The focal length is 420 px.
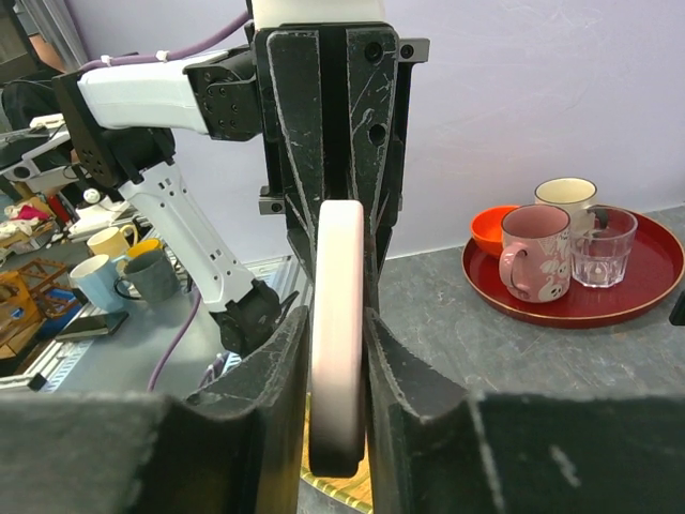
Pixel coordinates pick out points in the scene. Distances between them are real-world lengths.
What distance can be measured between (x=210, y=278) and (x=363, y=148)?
401 mm

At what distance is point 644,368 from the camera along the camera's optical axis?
0.476 meters

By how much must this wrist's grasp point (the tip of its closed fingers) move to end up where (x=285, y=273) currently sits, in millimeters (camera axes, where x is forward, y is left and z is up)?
(707, 111, -11)

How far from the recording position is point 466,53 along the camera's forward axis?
659 millimetres

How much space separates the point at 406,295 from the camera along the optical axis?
702 mm

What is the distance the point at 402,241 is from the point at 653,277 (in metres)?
0.427

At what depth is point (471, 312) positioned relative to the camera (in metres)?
0.627

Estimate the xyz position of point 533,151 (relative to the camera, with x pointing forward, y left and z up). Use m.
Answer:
(0.738, -0.342, 0.189)

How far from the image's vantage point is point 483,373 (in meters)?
0.532

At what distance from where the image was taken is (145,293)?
87.5cm

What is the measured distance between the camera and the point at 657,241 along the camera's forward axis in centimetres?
62.3

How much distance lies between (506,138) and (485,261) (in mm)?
223

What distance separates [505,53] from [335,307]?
0.694 metres

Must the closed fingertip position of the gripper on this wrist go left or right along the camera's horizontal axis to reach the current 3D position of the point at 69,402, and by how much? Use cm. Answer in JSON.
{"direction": "left", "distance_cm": 2.1}

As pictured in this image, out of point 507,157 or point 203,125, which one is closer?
point 203,125

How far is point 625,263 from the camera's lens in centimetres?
57.0

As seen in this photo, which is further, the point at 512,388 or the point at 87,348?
the point at 87,348

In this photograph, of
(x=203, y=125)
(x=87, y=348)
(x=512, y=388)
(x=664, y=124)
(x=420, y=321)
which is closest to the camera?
(x=203, y=125)

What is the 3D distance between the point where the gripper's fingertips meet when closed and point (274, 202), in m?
0.100

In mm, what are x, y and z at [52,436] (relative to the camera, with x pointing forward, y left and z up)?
(32, 22, -14)

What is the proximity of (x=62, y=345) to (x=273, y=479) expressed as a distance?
0.985 metres

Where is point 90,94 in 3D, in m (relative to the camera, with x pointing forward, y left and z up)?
(0.407, 0.246, 0.160)

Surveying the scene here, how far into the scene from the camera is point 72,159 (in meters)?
0.595

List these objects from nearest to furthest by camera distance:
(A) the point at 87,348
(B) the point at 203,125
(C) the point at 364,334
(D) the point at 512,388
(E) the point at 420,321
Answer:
(C) the point at 364,334
(B) the point at 203,125
(D) the point at 512,388
(E) the point at 420,321
(A) the point at 87,348

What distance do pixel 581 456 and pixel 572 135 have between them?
0.816 m

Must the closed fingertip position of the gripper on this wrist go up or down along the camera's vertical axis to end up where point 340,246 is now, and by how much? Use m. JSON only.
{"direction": "up", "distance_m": 0.024}

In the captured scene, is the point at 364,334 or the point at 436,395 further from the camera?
the point at 364,334
